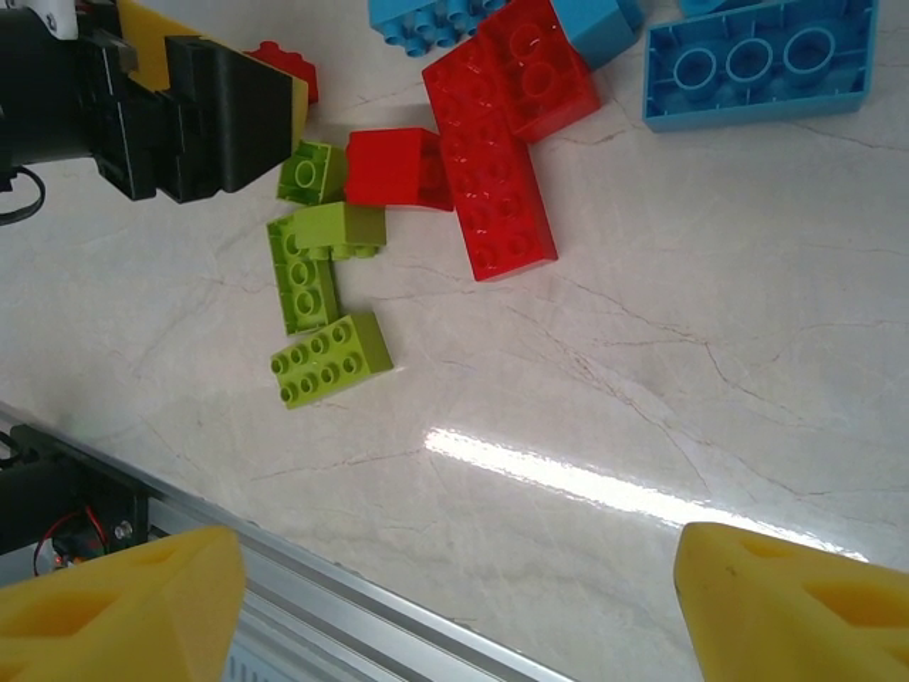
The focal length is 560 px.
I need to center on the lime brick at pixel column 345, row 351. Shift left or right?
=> left
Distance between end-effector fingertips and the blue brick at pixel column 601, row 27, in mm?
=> 183 mm
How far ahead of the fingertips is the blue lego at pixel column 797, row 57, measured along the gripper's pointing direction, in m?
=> 0.128 m
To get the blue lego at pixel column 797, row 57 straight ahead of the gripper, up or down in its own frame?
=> up
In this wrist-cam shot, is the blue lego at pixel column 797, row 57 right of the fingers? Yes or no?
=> yes
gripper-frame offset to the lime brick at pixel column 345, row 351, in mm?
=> 53 mm left; 54 mm down; 179 mm forward
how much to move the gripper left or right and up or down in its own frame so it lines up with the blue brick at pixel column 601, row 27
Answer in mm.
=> 51 mm right; 86 mm up
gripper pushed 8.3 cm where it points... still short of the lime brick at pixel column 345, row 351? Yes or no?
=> yes
